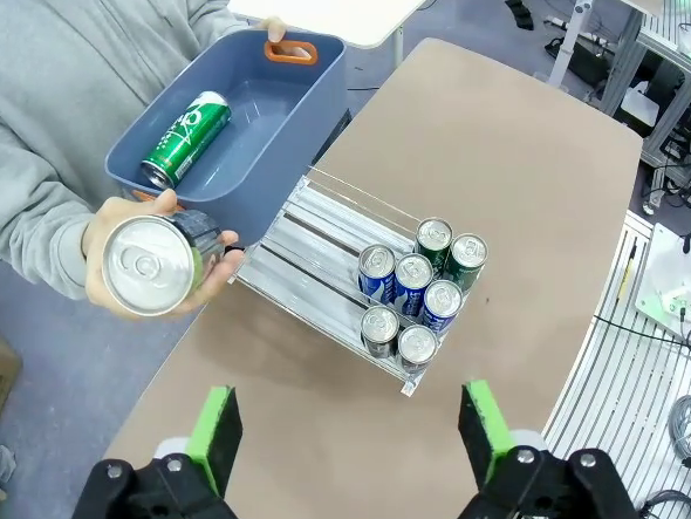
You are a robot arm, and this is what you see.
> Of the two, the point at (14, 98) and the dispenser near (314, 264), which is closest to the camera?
the point at (14, 98)
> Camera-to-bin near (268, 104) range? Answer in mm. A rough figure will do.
roughly 589 millimetres
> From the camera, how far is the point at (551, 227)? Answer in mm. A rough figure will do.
roughly 722 millimetres
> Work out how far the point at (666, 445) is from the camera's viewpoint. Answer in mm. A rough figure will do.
roughly 644 millimetres
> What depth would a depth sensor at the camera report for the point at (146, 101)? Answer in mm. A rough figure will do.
roughly 557 millimetres
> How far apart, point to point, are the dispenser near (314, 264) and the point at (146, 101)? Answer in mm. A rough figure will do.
roughly 386 millimetres
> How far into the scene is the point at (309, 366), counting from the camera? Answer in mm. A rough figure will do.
roughly 661 millimetres
